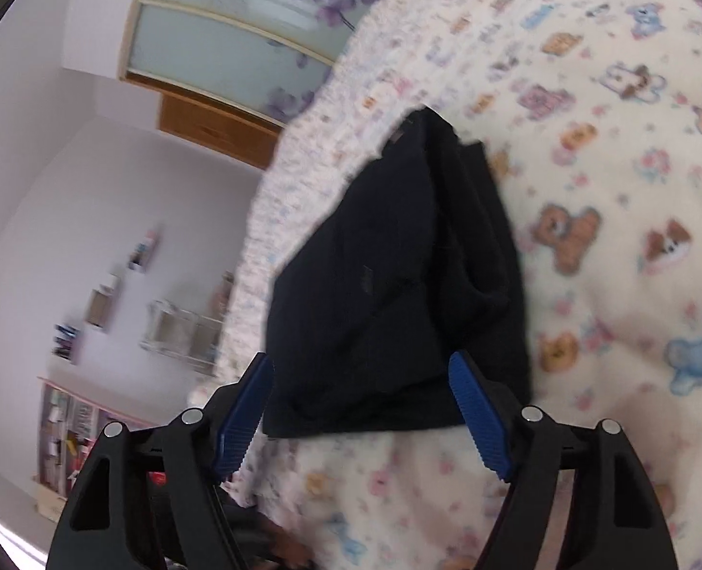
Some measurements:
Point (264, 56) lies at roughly 167 centimetres from the camera.
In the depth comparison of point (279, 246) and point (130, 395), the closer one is point (279, 246).
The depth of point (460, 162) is 18 centimetres.
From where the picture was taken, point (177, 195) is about 268 centimetres away.
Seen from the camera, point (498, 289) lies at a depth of 14 centimetres.
